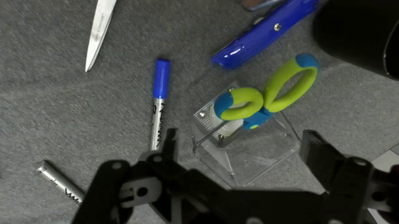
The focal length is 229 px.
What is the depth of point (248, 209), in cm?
7.5
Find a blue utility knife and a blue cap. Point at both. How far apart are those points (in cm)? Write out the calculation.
Blue utility knife: at (265, 34), depth: about 26.4 cm
Blue cap: at (161, 79), depth: about 26.0 cm
Offset in the image plane: about 13.0 cm
Depth offset = 26.4 - 26.0 = 0.4 cm
Distance = sqrt(offset in the image plane^2 + depth offset^2) = sqrt(13.0^2 + 0.4^2) = 13.0 cm
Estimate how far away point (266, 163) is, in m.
0.395
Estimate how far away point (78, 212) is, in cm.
8.1
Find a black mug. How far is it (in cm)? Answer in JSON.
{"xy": [352, 34], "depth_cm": 23.3}
